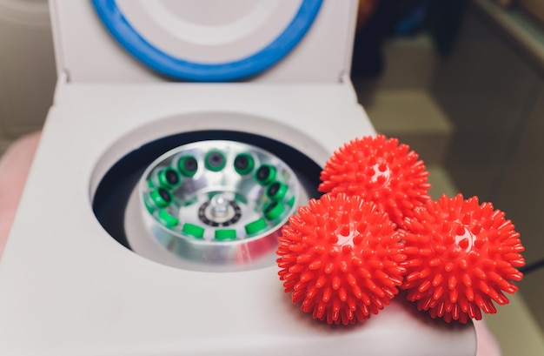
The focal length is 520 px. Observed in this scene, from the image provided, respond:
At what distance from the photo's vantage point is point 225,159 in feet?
1.96

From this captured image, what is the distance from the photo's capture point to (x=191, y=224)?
0.55 m

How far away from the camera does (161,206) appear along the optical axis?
0.54 meters

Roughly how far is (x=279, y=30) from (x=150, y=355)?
417 millimetres

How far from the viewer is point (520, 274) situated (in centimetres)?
33

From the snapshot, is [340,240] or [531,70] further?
[531,70]

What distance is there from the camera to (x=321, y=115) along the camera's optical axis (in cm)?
57

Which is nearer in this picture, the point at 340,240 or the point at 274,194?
the point at 340,240

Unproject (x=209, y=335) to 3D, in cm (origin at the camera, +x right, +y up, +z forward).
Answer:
(-4, -10, 33)

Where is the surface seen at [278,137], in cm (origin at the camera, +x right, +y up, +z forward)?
(1, 4, 58)

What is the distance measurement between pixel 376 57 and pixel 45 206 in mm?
808

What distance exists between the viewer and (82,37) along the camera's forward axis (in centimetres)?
60

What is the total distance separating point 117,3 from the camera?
58cm

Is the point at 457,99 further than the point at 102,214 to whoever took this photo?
Yes

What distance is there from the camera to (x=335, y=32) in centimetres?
63

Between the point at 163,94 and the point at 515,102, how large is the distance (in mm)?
607

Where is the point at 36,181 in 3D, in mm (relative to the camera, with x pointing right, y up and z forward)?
(-202, -3, 446)

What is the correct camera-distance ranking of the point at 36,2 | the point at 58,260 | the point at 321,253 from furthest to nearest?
1. the point at 36,2
2. the point at 58,260
3. the point at 321,253

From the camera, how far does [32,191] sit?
434 mm

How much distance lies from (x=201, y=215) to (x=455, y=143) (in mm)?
683

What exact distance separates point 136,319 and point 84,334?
0.03 metres

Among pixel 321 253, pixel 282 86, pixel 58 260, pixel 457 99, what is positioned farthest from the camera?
pixel 457 99

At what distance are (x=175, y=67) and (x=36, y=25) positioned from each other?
1.12ft
